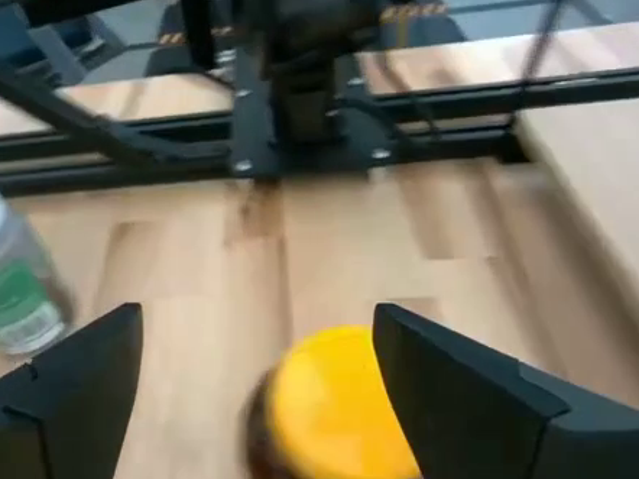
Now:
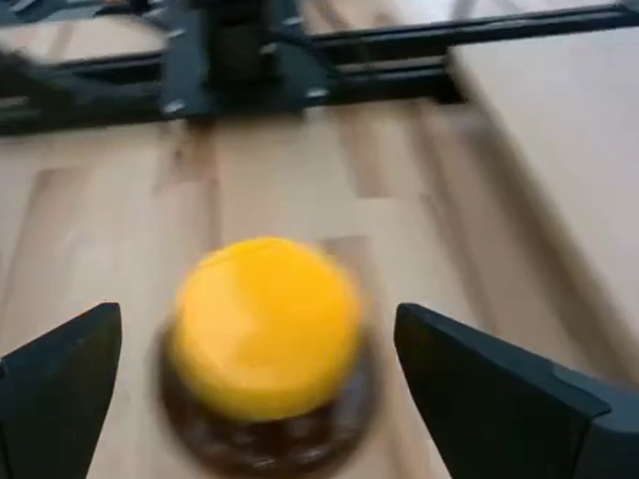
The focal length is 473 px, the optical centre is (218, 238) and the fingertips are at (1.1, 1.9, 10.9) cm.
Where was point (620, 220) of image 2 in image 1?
out of view
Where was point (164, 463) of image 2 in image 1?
out of view
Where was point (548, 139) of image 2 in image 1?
[622, 206]
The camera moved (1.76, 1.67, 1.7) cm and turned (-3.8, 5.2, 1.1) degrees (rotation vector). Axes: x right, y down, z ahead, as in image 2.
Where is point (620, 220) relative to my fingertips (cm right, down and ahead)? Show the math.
Match in image 1: out of view, so can't triangulate
Depth by eye ≈ 23.5 cm
Right of the camera ≈ 20.3 cm
Down from the camera ≈ -0.9 cm
Offset = (right, down, depth) - fingertips = (20.3, -0.9, 23.5) - (1.1, 1.9, 10.9) = (19.2, -2.8, 12.6) cm
If I closed now, would that point be between the fingertips? no
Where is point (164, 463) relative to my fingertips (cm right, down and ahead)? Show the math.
Match in image 1: out of view, so can't triangulate
Depth by eye ≈ 22.8 cm
Right of the camera = (x - centre x) · depth / focal length = (164 - 218) · 22.8 / 473 = -2.6 cm
Down from the camera = (y - centre y) · depth / focal length = (463 - 238) · 22.8 / 473 = 10.8 cm
Offset = (right, down, depth) - fingertips = (-2.6, 10.8, 22.8) - (1.1, 1.9, 10.9) = (-3.7, 8.9, 11.9) cm
If I closed now, would that point be between the fingertips? no
